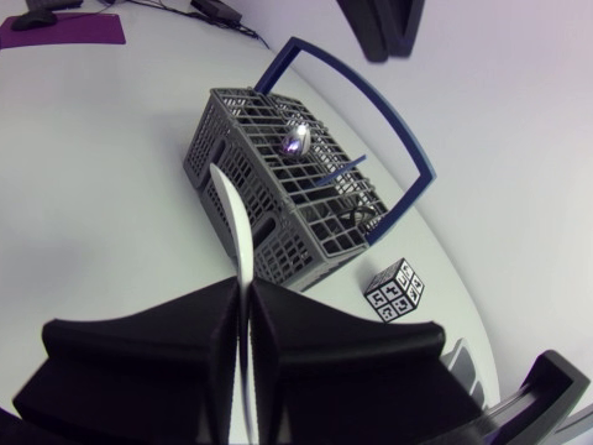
Query: Seen from the camera, which is farther off, the shiny metal utensil at (x=294, y=136) or the surface at (x=360, y=176)? Reply in plain English.
Result: The farther one is the surface at (x=360, y=176).
Query: Where along the depth axis is the surface at (x=222, y=15), counting from the camera, in millimeters? Reply in plain English.
Result: Estimated at 807 mm.
Query: Which one is more distant from the lens: the surface at (x=224, y=80) or the surface at (x=454, y=240)? Reply in plain English.
Result: The surface at (x=454, y=240) is deeper.
Query: For my depth test, please say which of the surface at (x=303, y=74) and the surface at (x=36, y=104) is the farther object. Reply in plain English.
Result: The surface at (x=303, y=74) is further.
